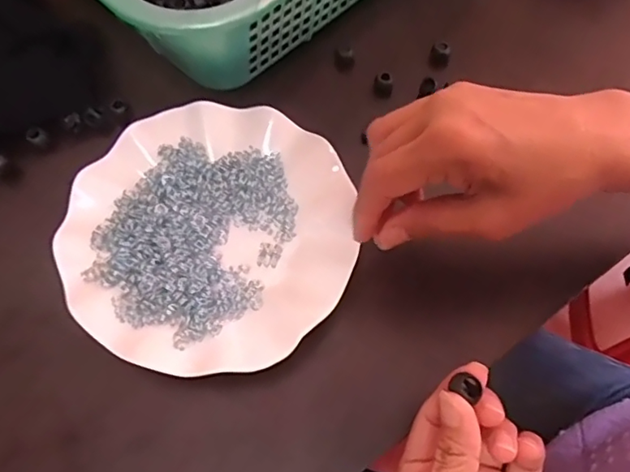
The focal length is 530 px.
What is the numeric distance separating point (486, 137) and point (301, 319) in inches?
6.14

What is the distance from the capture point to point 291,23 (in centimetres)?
39.3

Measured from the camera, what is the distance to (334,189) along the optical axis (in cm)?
36.0

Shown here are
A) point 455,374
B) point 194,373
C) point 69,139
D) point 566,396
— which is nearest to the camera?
point 455,374

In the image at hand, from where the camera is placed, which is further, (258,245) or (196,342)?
(258,245)

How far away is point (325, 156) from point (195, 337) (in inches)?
5.74

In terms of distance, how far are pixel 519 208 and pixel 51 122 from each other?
33.3cm

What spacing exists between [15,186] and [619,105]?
389 mm

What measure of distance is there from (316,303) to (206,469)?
0.11m

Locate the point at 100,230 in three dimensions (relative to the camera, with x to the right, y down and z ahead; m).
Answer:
(-0.135, -0.003, 0.346)

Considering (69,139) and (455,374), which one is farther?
(69,139)

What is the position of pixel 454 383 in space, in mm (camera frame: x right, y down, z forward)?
(66, 70, 248)

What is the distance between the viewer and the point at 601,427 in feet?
1.20

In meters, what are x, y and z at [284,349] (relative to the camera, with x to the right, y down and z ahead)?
(-0.017, 0.066, 0.310)

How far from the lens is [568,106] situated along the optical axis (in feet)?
0.81

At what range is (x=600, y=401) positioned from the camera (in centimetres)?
44.4

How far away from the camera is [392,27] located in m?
0.45

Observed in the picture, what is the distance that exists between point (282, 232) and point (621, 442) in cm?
25.5

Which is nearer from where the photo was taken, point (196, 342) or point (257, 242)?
point (196, 342)

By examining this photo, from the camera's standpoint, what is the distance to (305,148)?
1.216 feet

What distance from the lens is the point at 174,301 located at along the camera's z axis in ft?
1.08

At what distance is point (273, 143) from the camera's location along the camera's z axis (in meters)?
0.38

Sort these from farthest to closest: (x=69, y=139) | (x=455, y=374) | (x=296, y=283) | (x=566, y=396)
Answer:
(x=566, y=396) → (x=69, y=139) → (x=296, y=283) → (x=455, y=374)
